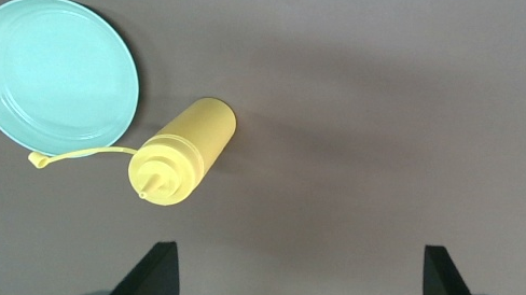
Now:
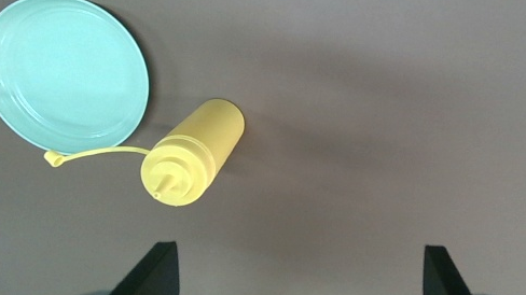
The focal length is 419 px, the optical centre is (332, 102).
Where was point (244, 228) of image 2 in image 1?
[238, 227]
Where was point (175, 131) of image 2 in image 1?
[163, 131]
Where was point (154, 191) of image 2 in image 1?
[141, 190]
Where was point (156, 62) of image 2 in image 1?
[146, 62]
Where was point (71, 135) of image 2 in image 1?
[63, 137]
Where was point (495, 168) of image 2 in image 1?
[489, 161]
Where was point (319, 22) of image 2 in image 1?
[308, 17]
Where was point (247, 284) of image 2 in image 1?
[243, 283]
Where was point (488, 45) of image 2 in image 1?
[479, 37]
